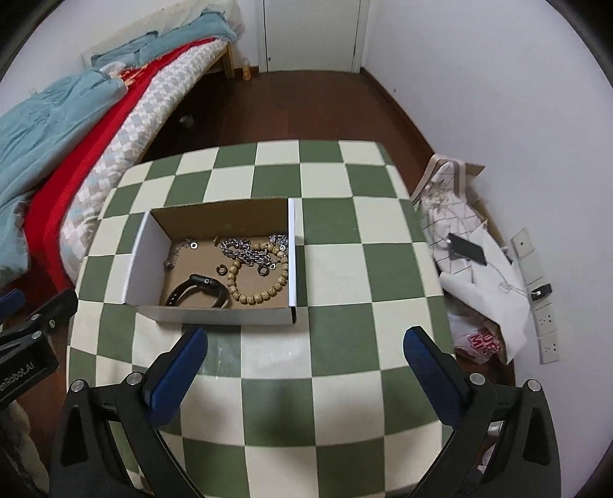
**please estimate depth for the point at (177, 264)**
28.3 cm.

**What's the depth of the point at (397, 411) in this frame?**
21.0 cm.

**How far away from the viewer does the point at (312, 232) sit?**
31.1 cm.

